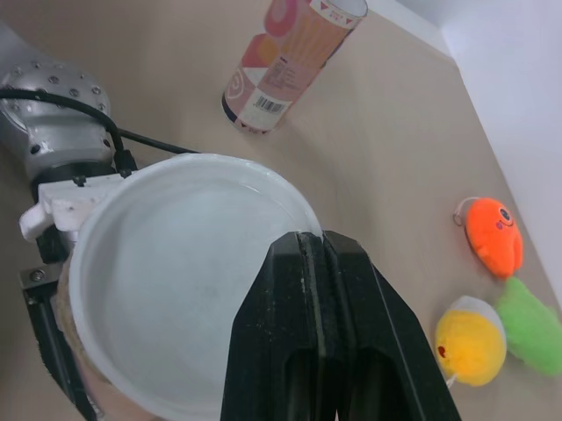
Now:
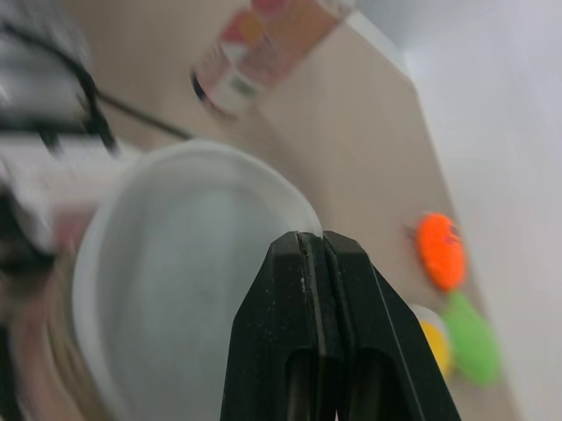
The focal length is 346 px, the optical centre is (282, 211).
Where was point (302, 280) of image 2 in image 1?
on the gripper
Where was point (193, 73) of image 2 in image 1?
[223, 98]
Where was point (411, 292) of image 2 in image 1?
[462, 282]
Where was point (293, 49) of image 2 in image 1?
[310, 64]
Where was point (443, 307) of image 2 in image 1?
[499, 295]
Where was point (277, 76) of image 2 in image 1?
[300, 90]
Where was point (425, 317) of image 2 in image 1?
[474, 307]
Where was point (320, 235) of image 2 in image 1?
on the gripper
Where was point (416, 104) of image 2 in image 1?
[459, 83]
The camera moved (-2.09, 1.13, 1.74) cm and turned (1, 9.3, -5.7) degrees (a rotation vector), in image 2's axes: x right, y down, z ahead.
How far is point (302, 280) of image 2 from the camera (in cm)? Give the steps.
Match in image 1: it moves with the camera, so can't triangulate
Estimated depth ≈ 6.8 cm
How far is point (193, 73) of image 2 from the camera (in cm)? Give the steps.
Match in image 1: (223, 98)
Lens distortion: small
Corrected for the turn = (223, 98) rotated by (-1, -9.3, 5.7) degrees = (176, 92)
Disparity in y = 92 - 73 = 19 px
Pixels from centre = 92 - 211 = -119 px
Depth = (focal length × move down - pixels from centre × move ahead) / disparity = (346 × 1.13 - (-119) × 1.74) / 19 = (390.98 - (-207.06)) / 19 = 598.04 / 19 = 31.5 cm
